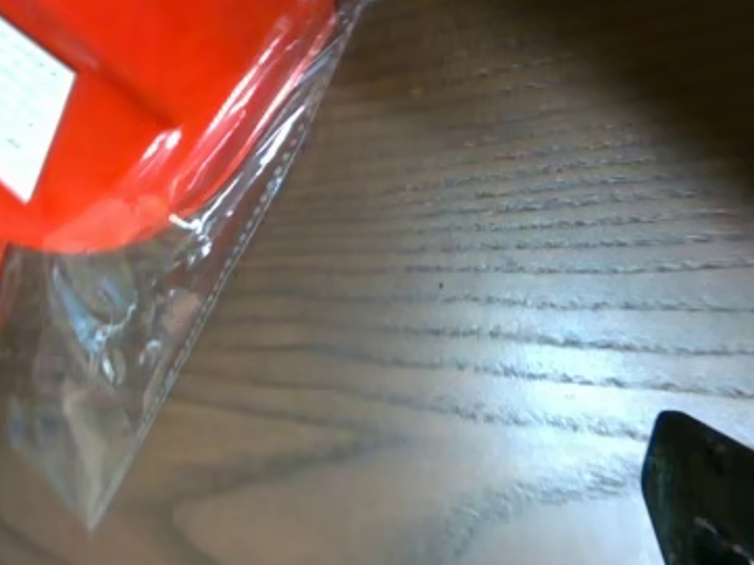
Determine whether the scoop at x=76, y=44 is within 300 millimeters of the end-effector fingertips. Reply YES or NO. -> YES
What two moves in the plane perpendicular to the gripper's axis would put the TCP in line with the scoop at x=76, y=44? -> 59 millimeters left, 42 millimeters up
